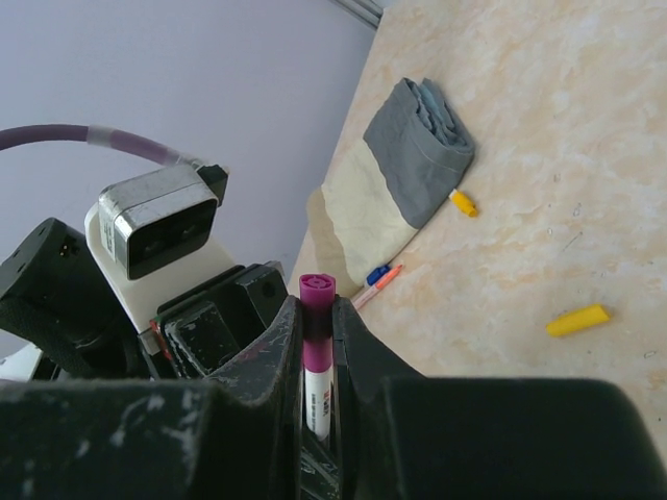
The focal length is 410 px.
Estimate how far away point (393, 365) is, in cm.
8.7
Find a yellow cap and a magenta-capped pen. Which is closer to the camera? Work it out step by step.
Yellow cap: pixel (594, 315), depth ≈ 26.7 cm
Magenta-capped pen: pixel (316, 286), depth ≈ 13.8 cm
Depths: 13.8 < 26.7
Closer to the camera: magenta-capped pen
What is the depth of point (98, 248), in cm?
18.0
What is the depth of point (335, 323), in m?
0.12
